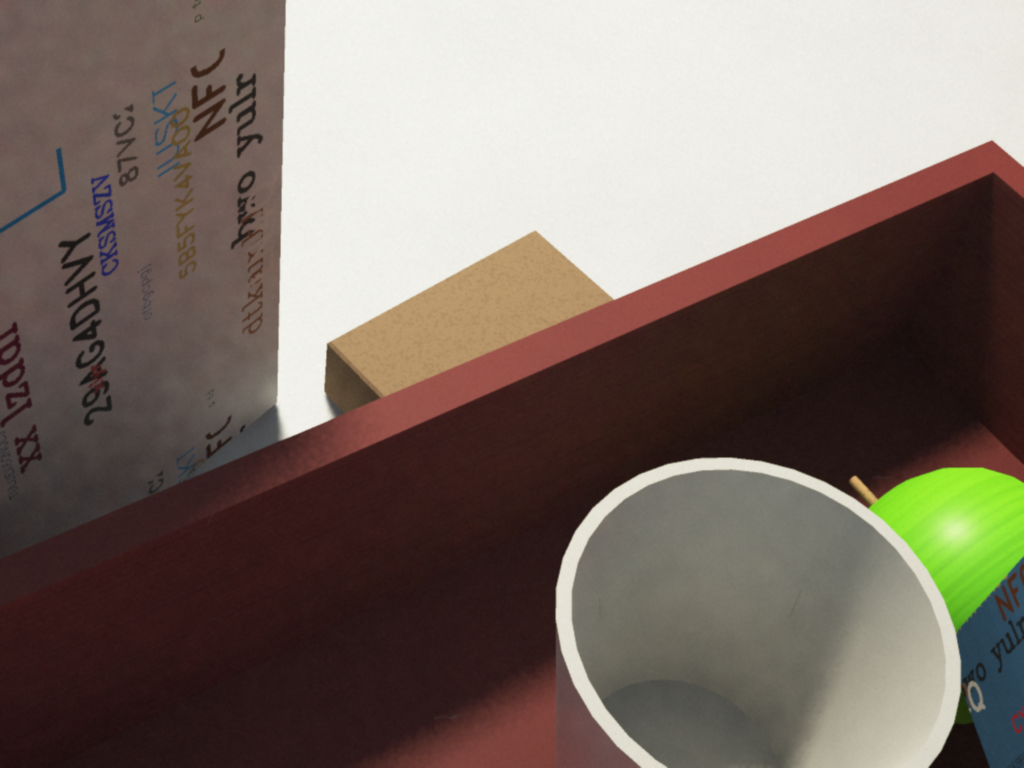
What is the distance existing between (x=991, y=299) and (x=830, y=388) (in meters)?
0.053

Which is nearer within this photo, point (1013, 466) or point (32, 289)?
point (32, 289)

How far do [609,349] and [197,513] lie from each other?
104 millimetres

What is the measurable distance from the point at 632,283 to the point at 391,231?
0.253ft

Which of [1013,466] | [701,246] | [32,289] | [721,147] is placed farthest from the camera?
[721,147]

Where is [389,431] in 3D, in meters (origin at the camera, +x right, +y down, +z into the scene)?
(-0.026, 0.010, 0.306)

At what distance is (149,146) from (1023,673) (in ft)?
0.669

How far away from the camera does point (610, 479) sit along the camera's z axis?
389 mm

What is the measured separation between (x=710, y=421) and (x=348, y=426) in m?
0.131

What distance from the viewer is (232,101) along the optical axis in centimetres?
30.2

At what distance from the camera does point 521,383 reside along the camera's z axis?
32.1 cm

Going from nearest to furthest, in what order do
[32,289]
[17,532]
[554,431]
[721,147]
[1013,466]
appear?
[32,289], [17,532], [554,431], [1013,466], [721,147]

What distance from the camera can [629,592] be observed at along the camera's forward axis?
32.5 cm

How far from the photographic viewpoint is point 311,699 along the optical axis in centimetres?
34.2

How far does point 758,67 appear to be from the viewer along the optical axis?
1.739 feet

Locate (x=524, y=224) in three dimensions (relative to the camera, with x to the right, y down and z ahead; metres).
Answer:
(0.004, -0.051, 0.460)

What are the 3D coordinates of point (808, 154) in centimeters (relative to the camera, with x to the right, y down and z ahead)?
(10.4, -8.0, 50.2)

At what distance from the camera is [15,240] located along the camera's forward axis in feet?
0.882

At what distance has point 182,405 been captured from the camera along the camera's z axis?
0.356m

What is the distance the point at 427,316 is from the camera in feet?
1.308

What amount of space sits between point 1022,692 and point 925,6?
0.359 meters

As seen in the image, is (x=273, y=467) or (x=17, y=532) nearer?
(x=273, y=467)

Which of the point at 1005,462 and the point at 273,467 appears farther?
the point at 1005,462
